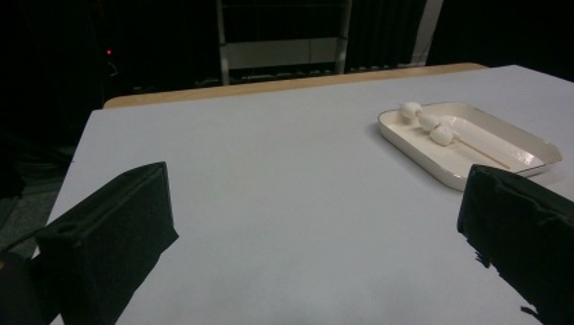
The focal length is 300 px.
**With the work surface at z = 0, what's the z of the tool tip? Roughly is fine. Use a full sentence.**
The fingertips are 105 mm off the work surface.

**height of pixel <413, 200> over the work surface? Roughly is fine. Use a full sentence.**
Pixel <413, 200> is 0 mm above the work surface.

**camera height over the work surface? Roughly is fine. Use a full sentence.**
The lens's height over the work surface is 176 mm.

